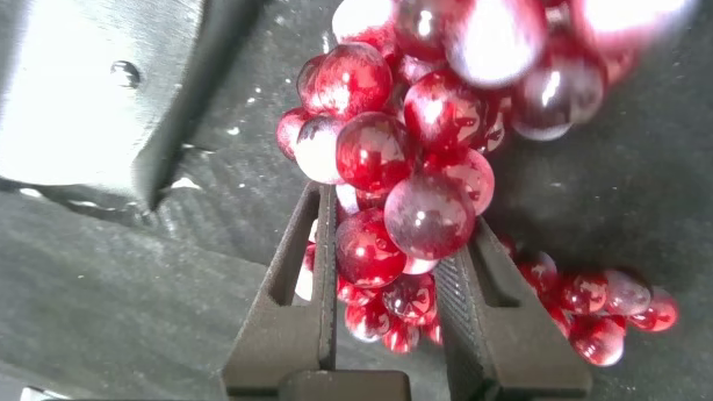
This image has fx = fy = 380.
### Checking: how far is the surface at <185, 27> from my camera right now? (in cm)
13.0

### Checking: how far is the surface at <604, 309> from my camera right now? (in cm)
15.1

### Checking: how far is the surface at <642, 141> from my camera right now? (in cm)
13.5

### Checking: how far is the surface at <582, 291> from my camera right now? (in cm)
15.0

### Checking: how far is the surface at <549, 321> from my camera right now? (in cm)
7.4

